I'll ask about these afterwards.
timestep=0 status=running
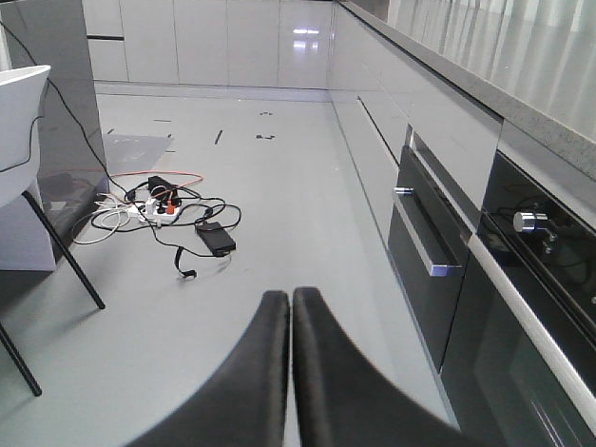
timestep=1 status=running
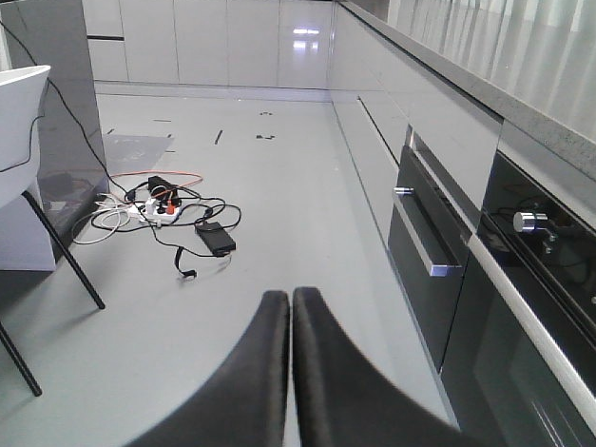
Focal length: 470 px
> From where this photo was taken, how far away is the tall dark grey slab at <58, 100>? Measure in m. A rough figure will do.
Approximately 1.7 m.
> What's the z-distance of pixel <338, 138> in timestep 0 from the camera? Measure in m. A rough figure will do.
Approximately 3.1 m.
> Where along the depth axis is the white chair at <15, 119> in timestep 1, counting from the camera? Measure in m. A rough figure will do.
Approximately 1.1 m.
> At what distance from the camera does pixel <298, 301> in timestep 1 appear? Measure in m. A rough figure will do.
Approximately 0.1 m.
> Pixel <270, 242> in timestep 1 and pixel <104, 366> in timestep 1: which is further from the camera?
Pixel <270, 242> in timestep 1.
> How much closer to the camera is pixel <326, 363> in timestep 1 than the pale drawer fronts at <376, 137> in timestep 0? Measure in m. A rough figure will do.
1.9 m.
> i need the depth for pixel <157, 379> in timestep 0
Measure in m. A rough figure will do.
Approximately 1.3 m.
